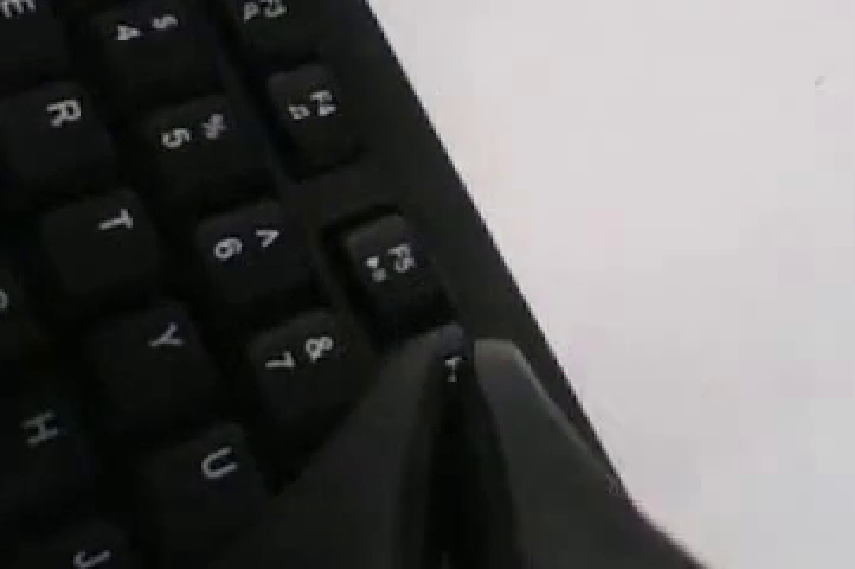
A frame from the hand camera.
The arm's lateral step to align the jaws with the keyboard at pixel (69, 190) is 5.4 centimeters left.
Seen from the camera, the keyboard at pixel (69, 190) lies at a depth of 17.2 centimeters.
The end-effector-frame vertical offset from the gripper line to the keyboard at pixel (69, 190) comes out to 0.9 centimeters up.
